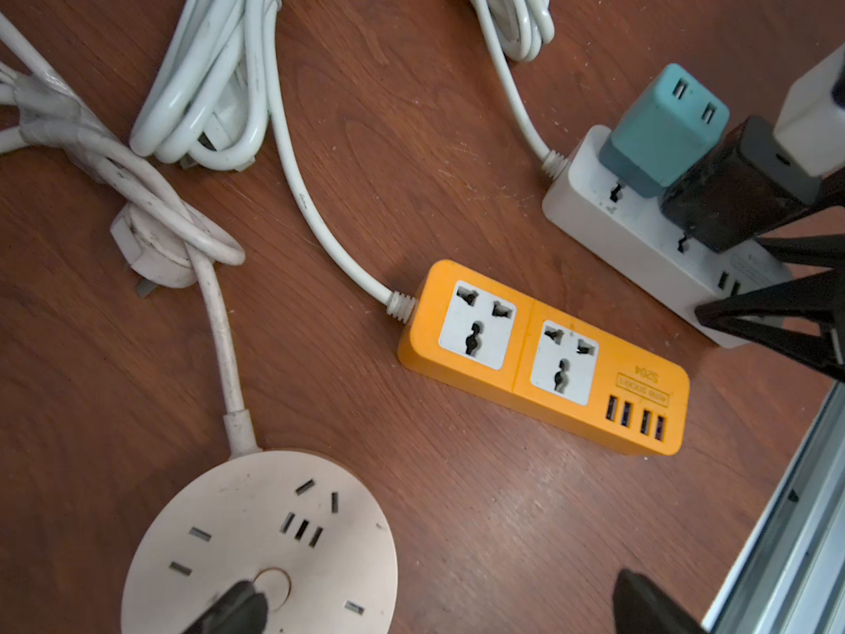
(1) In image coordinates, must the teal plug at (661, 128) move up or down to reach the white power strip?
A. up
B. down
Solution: B
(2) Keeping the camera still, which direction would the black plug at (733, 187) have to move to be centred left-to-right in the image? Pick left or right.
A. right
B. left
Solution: B
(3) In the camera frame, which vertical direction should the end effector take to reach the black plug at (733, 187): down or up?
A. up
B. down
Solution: A
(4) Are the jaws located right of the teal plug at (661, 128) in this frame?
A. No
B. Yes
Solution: A
